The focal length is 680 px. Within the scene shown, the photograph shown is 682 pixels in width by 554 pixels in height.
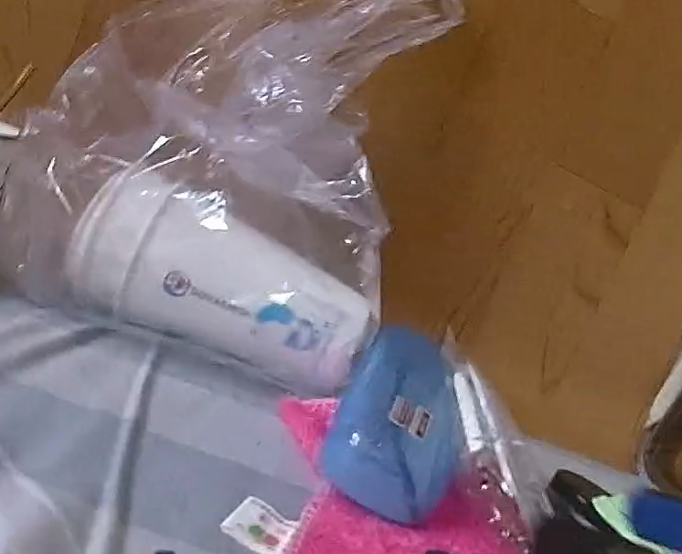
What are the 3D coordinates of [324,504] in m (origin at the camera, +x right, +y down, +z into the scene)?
(-0.006, 0.081, 0.234)

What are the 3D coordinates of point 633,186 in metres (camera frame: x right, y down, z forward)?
(0.219, -0.076, 0.483)

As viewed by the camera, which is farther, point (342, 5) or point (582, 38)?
point (582, 38)

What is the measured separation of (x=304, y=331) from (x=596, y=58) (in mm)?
299

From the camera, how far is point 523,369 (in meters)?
0.511

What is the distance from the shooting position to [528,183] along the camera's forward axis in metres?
0.476

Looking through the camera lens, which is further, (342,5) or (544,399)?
(544,399)

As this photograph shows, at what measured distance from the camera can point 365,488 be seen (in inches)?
9.57

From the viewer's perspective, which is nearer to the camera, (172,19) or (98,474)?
(98,474)

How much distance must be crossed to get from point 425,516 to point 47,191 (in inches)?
9.15

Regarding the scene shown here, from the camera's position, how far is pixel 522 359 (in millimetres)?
509

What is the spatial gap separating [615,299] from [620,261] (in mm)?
30

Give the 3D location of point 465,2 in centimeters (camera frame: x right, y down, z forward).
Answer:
(8.5, -19.1, 43.7)

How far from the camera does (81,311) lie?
33.2 centimetres

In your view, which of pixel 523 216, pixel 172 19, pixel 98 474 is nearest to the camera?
pixel 98 474

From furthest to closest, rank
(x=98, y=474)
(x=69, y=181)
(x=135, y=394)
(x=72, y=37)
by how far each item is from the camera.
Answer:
(x=72, y=37) > (x=69, y=181) > (x=135, y=394) > (x=98, y=474)

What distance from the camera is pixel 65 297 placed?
0.329 m

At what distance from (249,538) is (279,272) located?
0.490ft

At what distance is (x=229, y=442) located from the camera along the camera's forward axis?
10.76 inches

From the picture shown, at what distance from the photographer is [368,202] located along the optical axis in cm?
33.7

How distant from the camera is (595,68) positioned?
1.497ft

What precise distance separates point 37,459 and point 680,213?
18.89 inches

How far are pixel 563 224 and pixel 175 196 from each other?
29.1cm
